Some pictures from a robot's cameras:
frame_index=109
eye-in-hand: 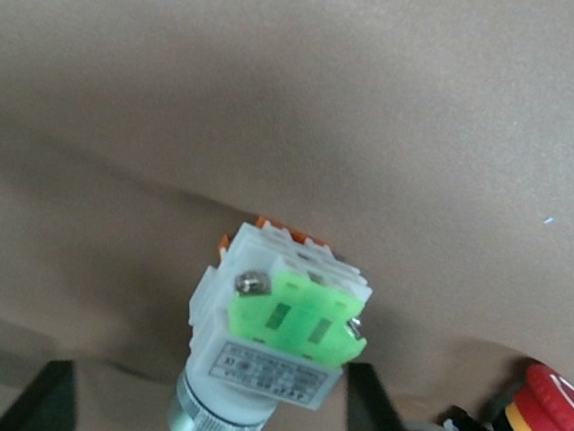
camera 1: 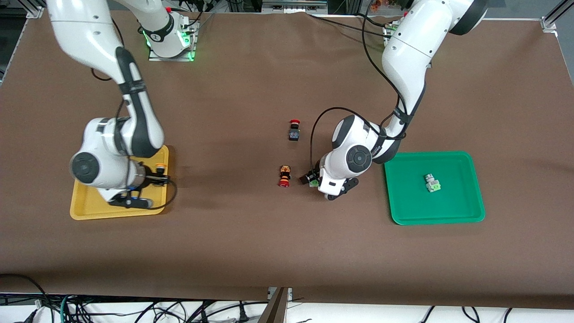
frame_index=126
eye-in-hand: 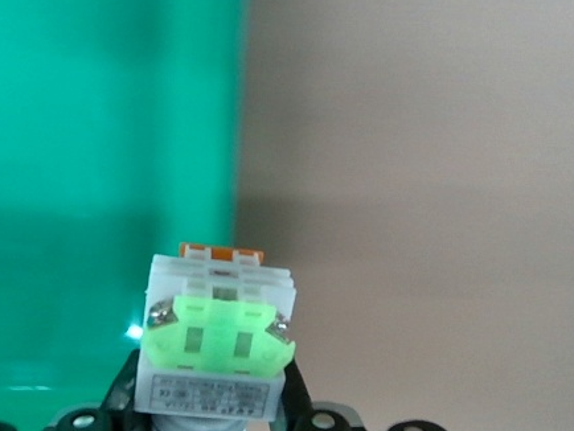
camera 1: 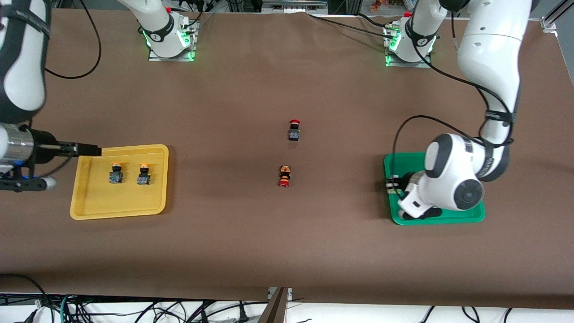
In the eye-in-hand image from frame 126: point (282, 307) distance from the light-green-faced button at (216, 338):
1.9 centimeters
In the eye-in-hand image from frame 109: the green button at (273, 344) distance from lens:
12.8 centimeters
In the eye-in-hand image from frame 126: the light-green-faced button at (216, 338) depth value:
12.1 centimeters
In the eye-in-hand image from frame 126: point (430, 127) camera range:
23.3 centimeters
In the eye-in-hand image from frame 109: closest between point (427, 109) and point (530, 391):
point (427, 109)
